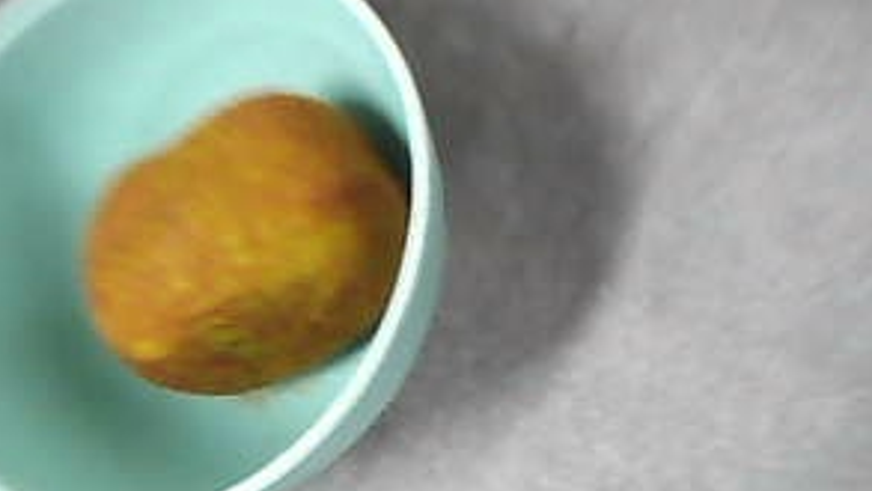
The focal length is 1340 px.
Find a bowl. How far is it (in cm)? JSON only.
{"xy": [153, 28], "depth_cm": 28.7}
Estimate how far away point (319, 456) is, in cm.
23.7
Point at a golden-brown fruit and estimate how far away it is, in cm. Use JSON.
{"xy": [245, 248], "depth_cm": 25.9}
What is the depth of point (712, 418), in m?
0.259
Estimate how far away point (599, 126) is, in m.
0.281
